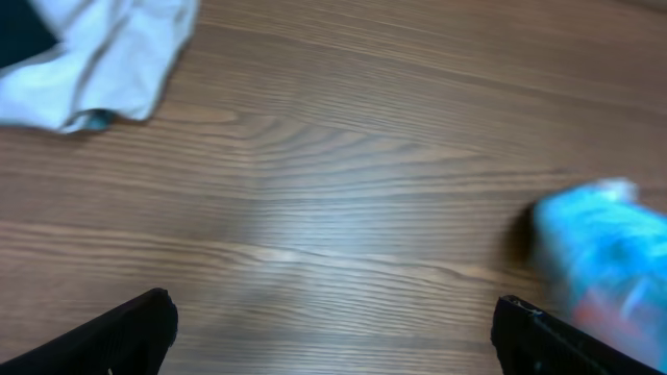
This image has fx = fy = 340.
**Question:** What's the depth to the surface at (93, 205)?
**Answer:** 28.1 centimeters

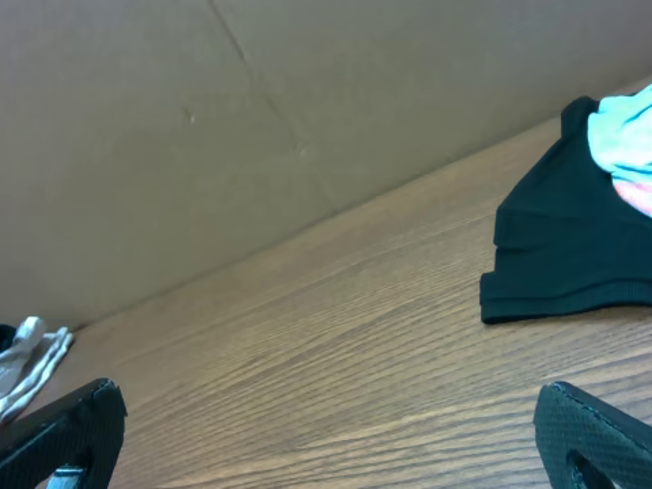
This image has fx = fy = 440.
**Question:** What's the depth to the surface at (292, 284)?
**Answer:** 53.7 centimeters

